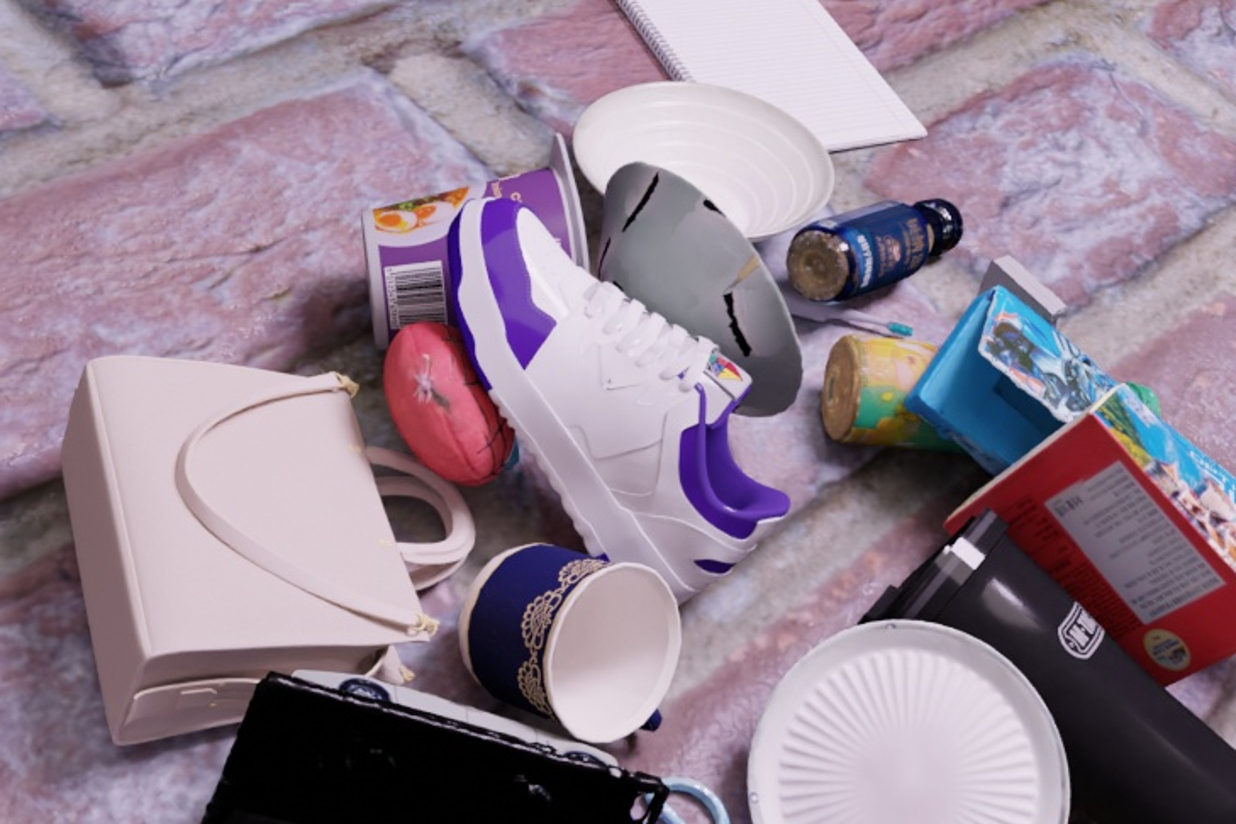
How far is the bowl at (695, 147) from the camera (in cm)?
105.2
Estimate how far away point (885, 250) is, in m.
1.025
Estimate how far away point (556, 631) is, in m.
0.736
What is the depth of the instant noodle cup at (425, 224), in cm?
92.6
